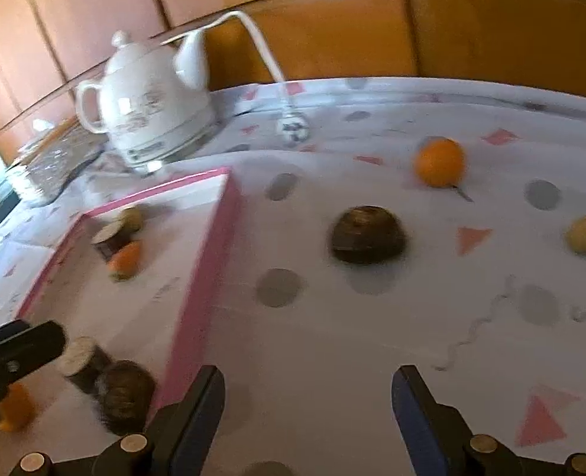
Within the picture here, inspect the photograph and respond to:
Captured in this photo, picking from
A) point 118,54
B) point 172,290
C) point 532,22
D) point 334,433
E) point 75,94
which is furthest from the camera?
point 75,94

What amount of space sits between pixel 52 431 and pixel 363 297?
222 millimetres

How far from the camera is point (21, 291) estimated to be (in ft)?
1.103

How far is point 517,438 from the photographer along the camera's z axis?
12.1 centimetres

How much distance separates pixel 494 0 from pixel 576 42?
0.344 feet

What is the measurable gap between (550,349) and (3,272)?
60.8 cm

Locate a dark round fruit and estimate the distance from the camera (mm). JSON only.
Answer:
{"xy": [367, 236], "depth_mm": 216}

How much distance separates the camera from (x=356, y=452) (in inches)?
5.42

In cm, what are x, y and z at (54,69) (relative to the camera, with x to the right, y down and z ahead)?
(-56.7, -41.7, 66.4)

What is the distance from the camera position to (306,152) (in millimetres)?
324

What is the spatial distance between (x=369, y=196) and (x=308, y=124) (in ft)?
0.580

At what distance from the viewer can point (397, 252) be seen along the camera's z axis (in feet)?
0.718

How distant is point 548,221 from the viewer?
0.214 metres

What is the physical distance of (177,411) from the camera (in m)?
0.085

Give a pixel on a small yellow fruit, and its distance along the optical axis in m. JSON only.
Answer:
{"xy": [585, 235], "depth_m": 0.180}

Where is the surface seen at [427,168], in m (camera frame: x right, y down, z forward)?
(0.102, -0.055, 0.260)

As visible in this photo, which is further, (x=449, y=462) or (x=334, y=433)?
(x=334, y=433)

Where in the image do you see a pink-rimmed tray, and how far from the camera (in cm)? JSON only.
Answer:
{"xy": [203, 276], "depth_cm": 22.0}

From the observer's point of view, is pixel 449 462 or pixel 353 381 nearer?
pixel 449 462

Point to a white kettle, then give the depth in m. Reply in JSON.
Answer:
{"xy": [150, 110], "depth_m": 0.403}

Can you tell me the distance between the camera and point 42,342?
0.442ft
